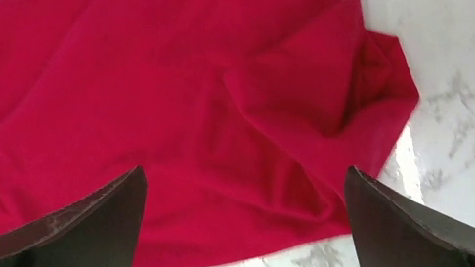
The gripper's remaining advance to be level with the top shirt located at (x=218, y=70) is 11.9 cm.
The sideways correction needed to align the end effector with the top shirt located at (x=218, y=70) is 1.8 cm to the left.
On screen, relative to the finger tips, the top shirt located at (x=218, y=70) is higher.
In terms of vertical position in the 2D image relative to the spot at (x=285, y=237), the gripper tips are further up.
